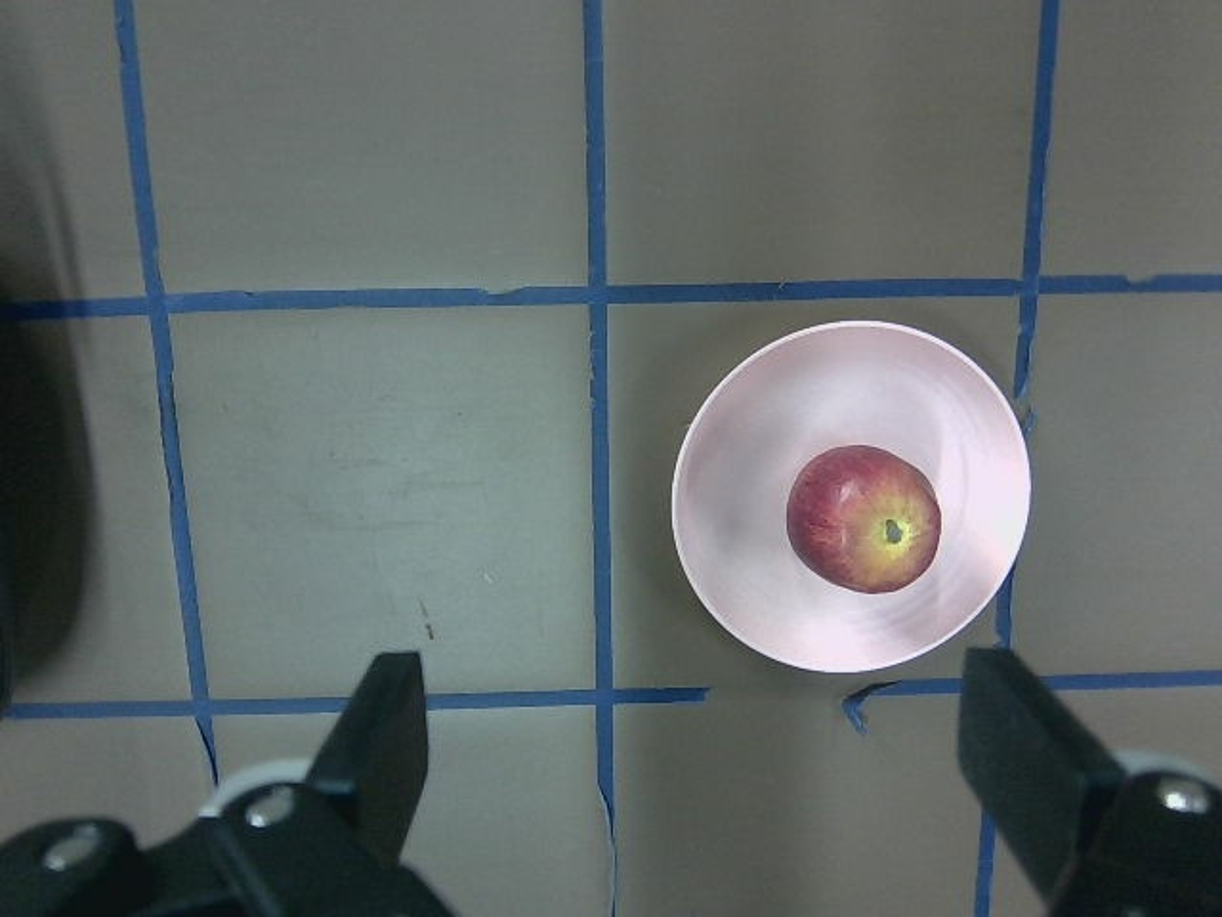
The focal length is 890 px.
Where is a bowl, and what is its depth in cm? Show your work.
Pixel: (888, 386)
Edges: (673, 496), (1028, 496)
Size in the image = 1028 - 673 = 355 px
Physical size ≈ 19.4 cm
Depth = focal length * physical size / size in the image = 890 * 19.4 / 355 = 48.6 cm
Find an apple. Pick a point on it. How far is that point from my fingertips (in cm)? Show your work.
Where the fingertips would meet: pixel (690, 672), depth ≈ 15.9 cm
Apple: pixel (863, 516), depth ≈ 43.7 cm
Forward = object depth - fingertip depth = 43.7 - 15.9 = 27.8 cm
Right of the fingertips ≈ 10.5 cm
Down from the fingertips ≈ -0.9 cm
Total distance = sqrt(forward^2 + right^2 + down^2) = sqrt(27.8^2 + 10.5^2 + (-0.9)^2) = 29.7 cm
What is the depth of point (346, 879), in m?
0.081
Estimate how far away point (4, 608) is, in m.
0.470
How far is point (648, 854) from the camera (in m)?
0.552
